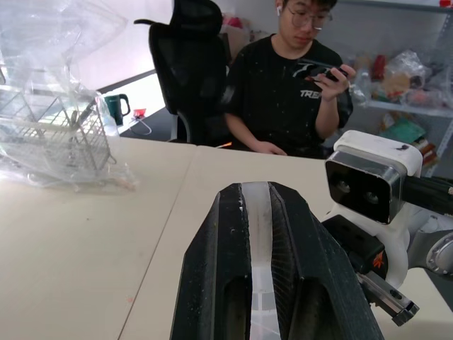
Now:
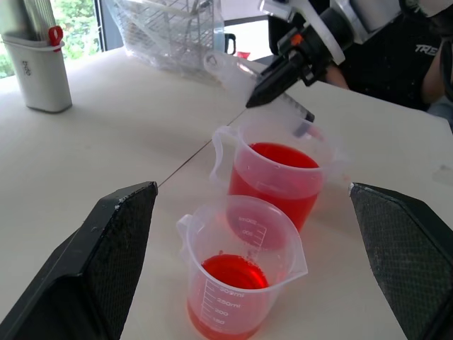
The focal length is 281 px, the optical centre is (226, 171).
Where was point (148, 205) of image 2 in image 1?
on the gripper
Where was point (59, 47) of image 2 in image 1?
out of view
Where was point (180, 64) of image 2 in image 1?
[72, 181]
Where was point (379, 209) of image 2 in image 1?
on the gripper
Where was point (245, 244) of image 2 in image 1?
out of view
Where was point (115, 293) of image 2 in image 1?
on the gripper
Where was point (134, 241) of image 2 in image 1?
on the gripper
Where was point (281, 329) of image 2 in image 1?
out of view
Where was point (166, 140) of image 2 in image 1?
[74, 321]
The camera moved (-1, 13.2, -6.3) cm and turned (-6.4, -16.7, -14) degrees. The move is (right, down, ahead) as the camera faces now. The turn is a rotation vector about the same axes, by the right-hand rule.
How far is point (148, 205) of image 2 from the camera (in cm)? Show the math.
In image 1: it moves with the camera, so can't triangulate
Depth ≈ 8.9 cm
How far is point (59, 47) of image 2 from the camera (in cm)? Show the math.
In image 1: out of view, so can't triangulate
Depth ≈ 37.4 cm
